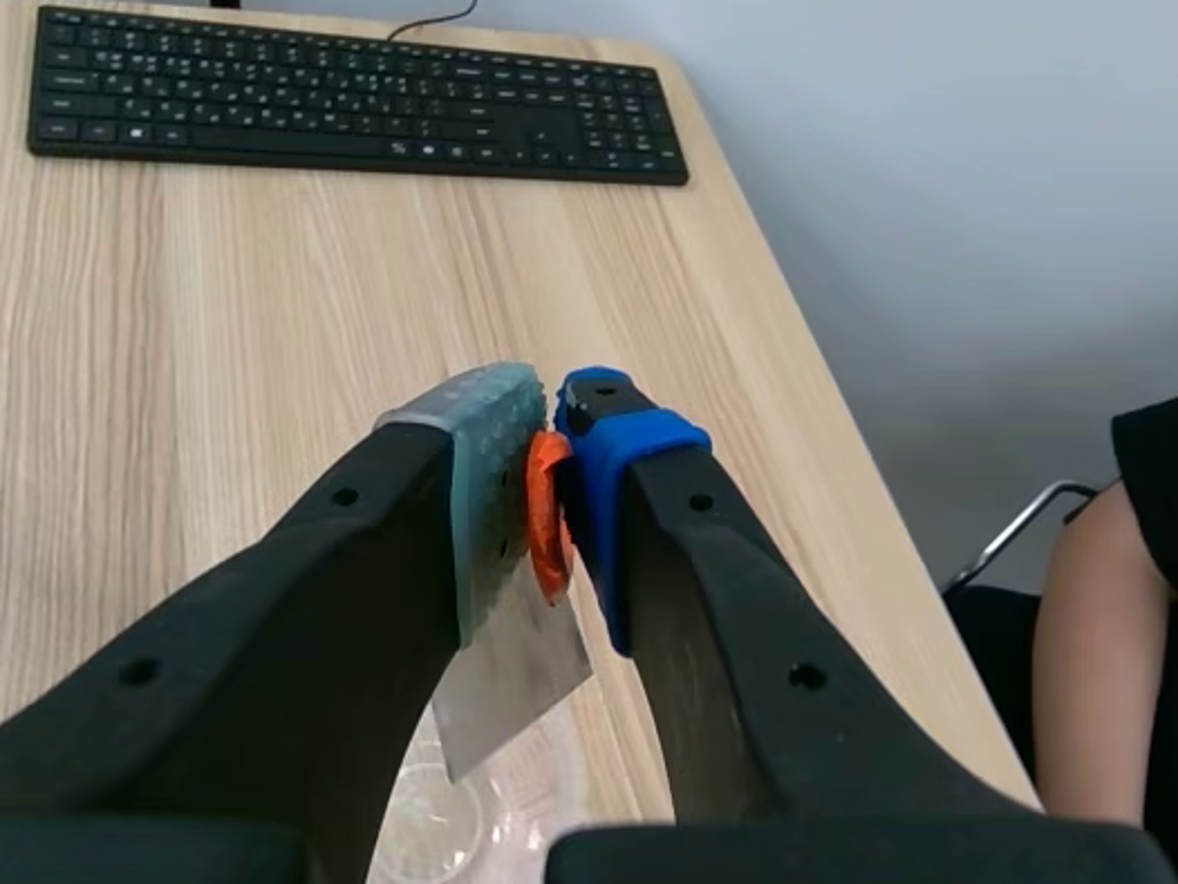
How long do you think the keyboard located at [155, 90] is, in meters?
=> 0.409
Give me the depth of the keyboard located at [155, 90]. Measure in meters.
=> 0.523
